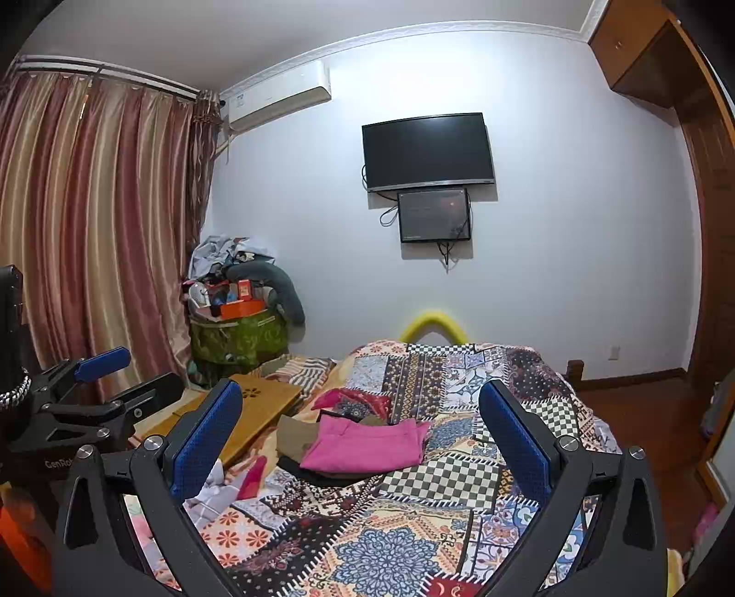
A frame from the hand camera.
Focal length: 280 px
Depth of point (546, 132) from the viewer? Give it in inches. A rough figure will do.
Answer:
46 inches
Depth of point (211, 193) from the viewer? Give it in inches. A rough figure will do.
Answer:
81 inches
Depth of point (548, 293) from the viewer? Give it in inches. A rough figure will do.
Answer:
55 inches
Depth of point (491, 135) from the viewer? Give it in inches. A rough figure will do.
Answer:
51 inches
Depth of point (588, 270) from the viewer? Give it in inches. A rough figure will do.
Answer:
50 inches
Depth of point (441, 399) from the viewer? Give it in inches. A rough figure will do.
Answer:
30 inches
